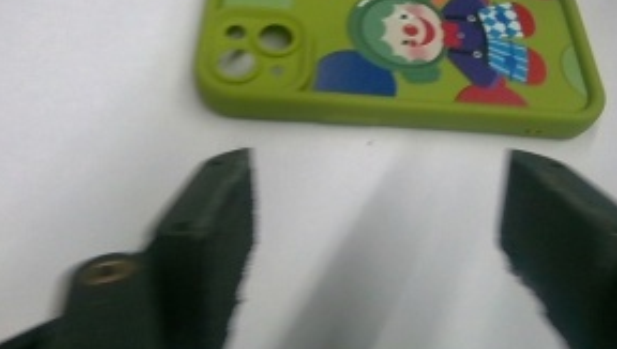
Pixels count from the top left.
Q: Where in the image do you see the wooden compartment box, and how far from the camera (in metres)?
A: not in this picture
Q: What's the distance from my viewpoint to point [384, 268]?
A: 0.147 m
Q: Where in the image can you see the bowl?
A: no bowl in view
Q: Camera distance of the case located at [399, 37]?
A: 0.174 m
